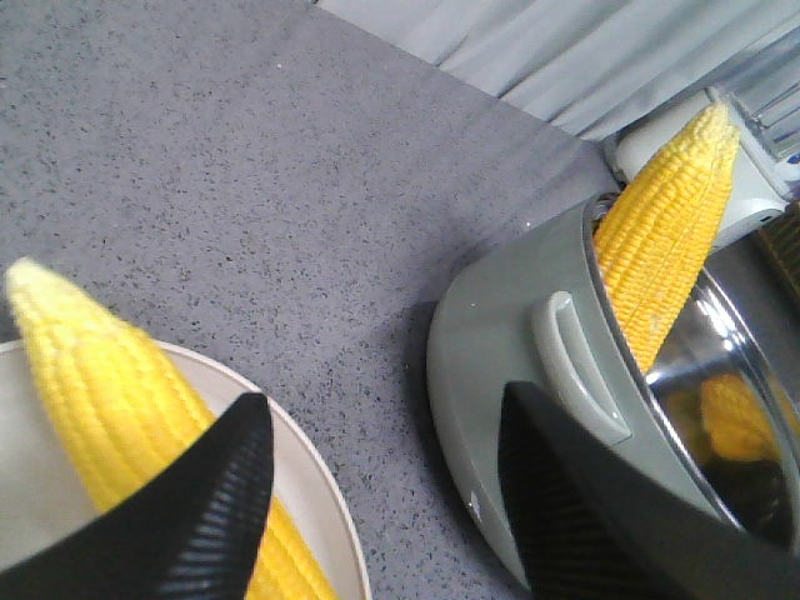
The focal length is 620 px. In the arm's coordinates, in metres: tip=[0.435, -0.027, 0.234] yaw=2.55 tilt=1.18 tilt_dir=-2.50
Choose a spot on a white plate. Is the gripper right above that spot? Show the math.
White plate: at (45, 505)
Spot straight below the gripper: (84, 587)
Error right in the picture ≈ -0.021 m
Error up in the picture ≈ 0.022 m
Picture right, in the arm's axes = (cos(yaw), sin(yaw)) = (cos(2.55), sin(2.55)) = (-0.830, 0.558)
Picture up, in the arm's axes = (-sin(yaw), cos(yaw)) = (-0.558, -0.830)
Move = error right · picture right + error up · picture up = -0.021 · (-0.830, 0.558) + 0.022 · (-0.558, -0.830) = (0.005, -0.030) m
New position = tip + move = (0.435, -0.027) + (0.005, -0.030) = (0.440, -0.057) m
Length of the move = √(0.005² + (-0.030)²) = 0.030 m
Lined up (within 0.02 m)? 0.030 ≥ 0.02, so no
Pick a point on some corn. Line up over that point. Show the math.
Corn: at (654, 238)
Spot straight below the gripper: (84, 587)
Error right in the picture ≈ 0.199 m
Error up in the picture ≈ 0.175 m
Picture right, in the arm's axes = (cos(yaw), sin(yaw)) = (cos(2.55), sin(2.55)) = (-0.830, 0.558)
Picture up, in the arm's axes = (-sin(yaw), cos(yaw)) = (-0.558, -0.830)
Move = error right · picture right + error up · picture up = 0.199 · (-0.830, 0.558) + 0.175 · (-0.558, -0.830) = (-0.263, -0.034) m
New position = tip + move = (0.435, -0.027) + (-0.263, -0.034) = (0.172, -0.061) m
Length of the move = √((-0.263)² + (-0.034)²) = 0.265 m
Already lined up (within 0.02 m)? 0.265 ≥ 0.02, so no
